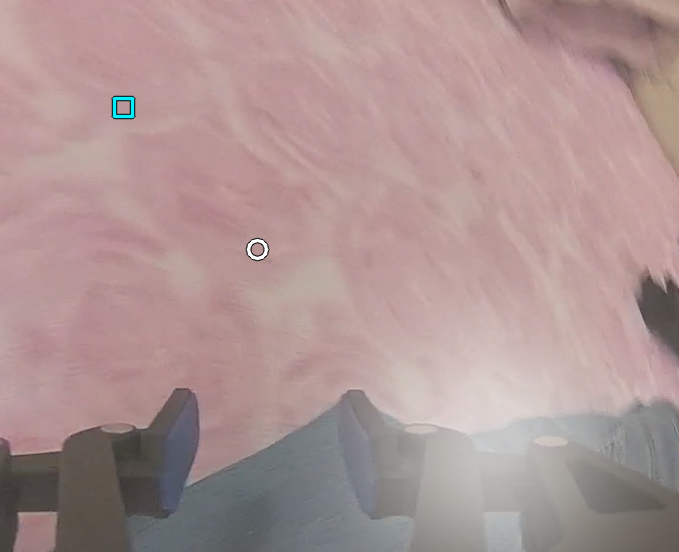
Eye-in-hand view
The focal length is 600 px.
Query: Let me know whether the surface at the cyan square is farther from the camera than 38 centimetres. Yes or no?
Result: No.
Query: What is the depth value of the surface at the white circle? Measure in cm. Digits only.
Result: 30.8
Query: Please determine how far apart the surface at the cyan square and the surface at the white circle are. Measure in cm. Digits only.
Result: 10.6
